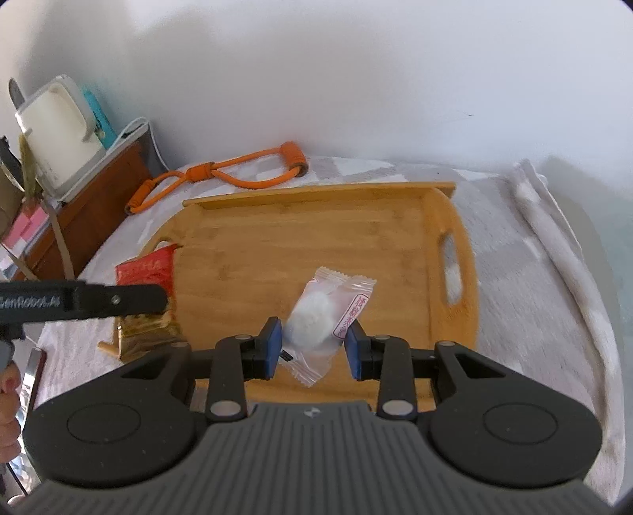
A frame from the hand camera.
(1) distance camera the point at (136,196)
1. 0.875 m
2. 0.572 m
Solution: 2
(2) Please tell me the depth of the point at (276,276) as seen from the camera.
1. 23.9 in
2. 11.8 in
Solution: 2
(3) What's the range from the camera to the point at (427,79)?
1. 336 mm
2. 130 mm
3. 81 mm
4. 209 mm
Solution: 1
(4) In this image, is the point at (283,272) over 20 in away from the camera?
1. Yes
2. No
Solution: 2
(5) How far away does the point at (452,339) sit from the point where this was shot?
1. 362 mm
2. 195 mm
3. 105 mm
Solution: 2
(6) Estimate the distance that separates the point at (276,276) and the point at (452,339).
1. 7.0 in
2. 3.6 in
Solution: 1
